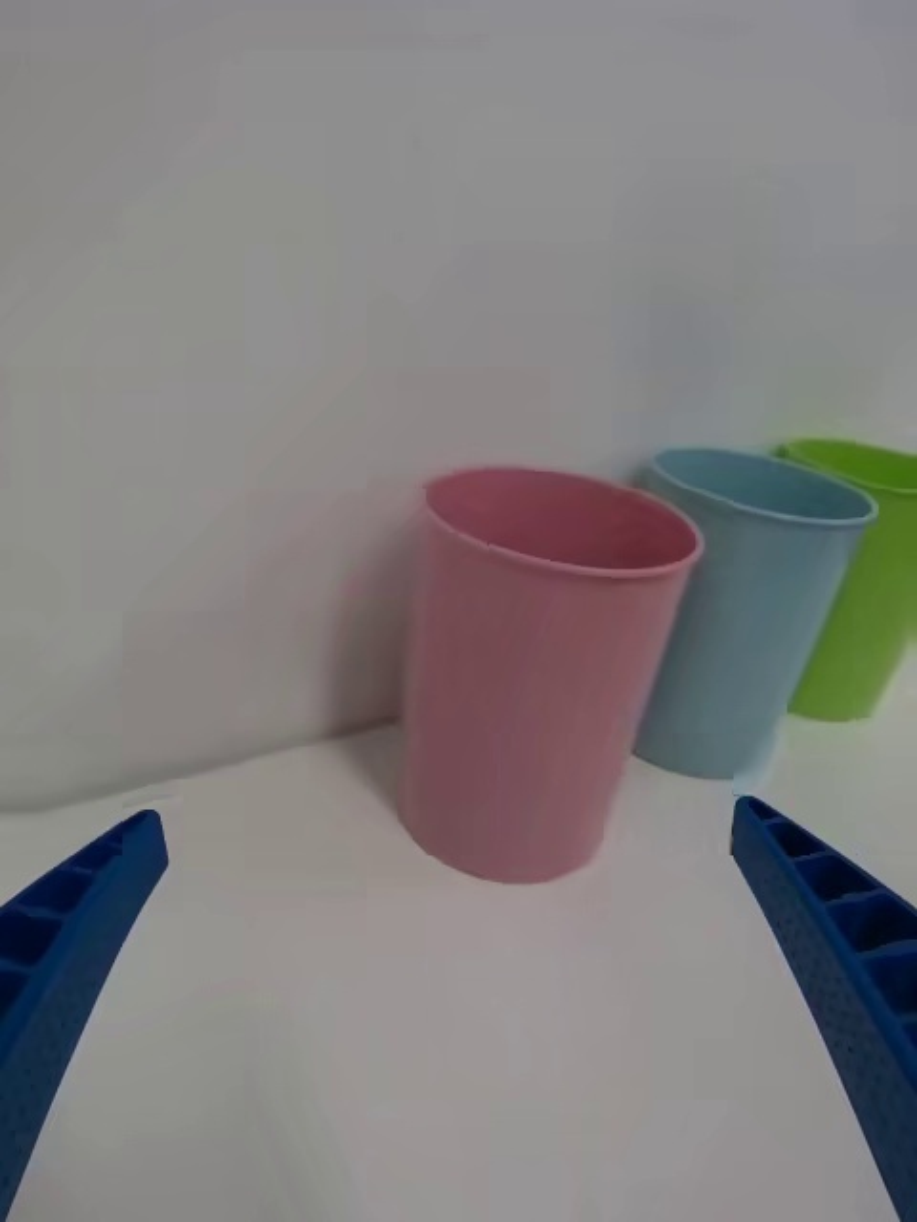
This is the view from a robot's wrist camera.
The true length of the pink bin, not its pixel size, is 269 millimeters.
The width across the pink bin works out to 145 millimeters.
